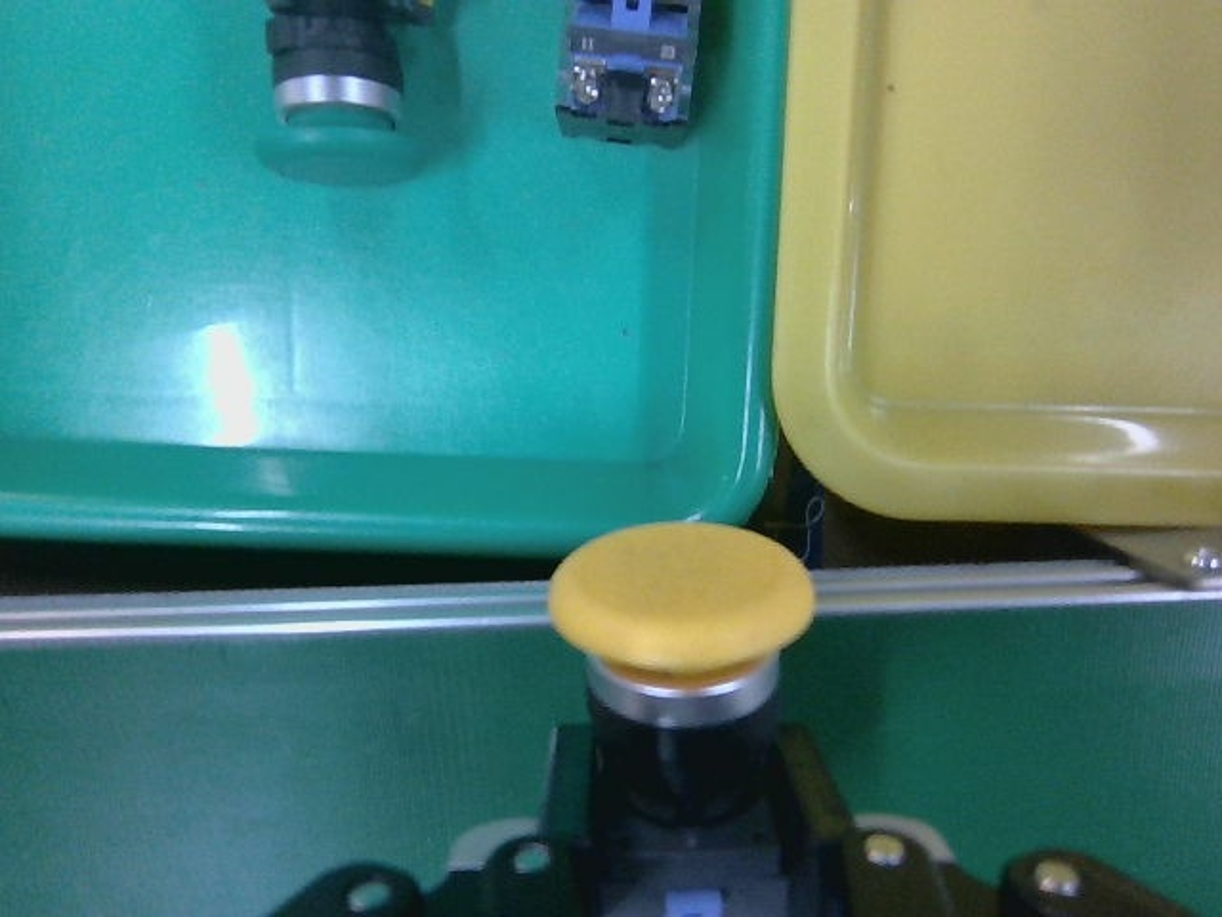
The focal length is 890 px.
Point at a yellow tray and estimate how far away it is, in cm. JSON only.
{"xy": [999, 297], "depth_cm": 23.2}
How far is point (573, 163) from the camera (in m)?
0.229
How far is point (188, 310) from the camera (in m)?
0.237
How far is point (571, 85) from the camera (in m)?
0.195
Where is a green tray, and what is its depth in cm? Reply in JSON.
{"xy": [499, 352], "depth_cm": 23.8}
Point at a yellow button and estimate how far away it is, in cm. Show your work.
Pixel: (669, 597)
Opposite edges: (550, 598), (814, 598)
Size in the image = 814 − 550 = 264 px
Physical size ≈ 3.9 cm
Depth = focal length × physical size / size in the image = 890 × 3.9 / 264 = 13.1 cm
